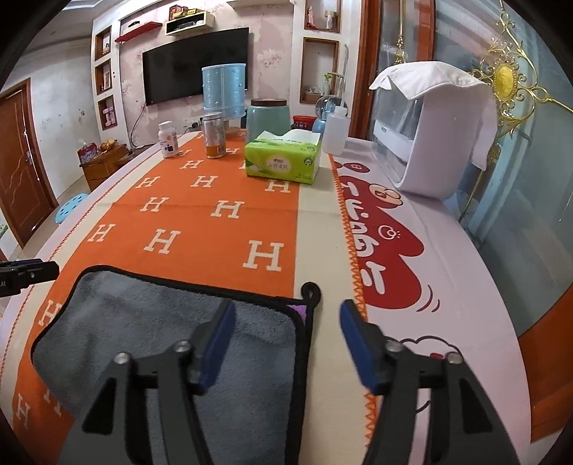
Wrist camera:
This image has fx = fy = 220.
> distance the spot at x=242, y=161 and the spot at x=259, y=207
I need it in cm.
20.3 cm.
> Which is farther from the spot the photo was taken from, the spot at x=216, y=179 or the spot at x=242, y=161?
The spot at x=242, y=161.
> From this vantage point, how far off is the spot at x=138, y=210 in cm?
32.5 cm.
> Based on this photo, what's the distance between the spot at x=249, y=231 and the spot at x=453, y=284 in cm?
29.6 cm.
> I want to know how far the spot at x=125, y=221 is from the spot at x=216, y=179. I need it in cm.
19.4 cm.
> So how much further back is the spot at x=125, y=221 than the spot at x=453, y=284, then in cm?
6.6 cm.
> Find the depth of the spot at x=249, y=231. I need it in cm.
29.3 cm.
